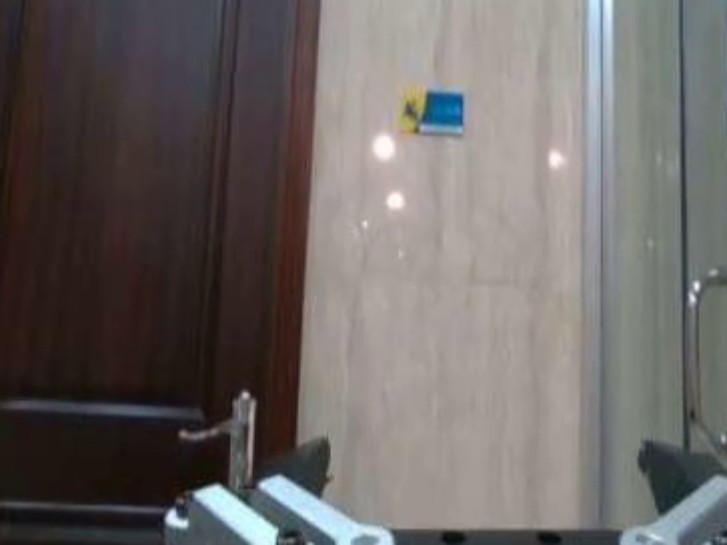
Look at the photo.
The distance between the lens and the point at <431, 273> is 121 cm.
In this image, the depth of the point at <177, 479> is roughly 129 cm.
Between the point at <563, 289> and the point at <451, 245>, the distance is 22 cm.
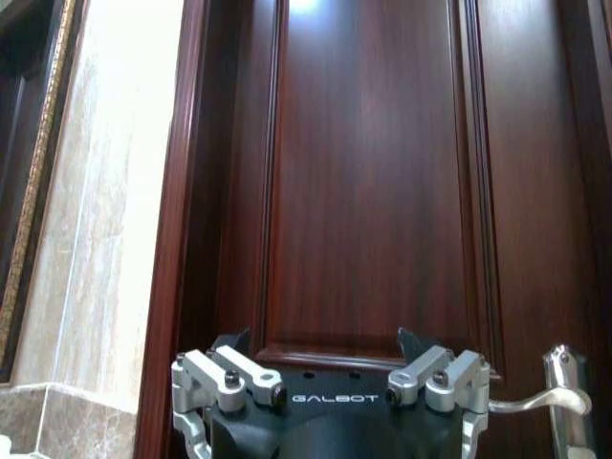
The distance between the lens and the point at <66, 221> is 88 cm.
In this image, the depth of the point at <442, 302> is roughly 50 cm.
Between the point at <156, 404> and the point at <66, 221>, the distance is 56 cm.
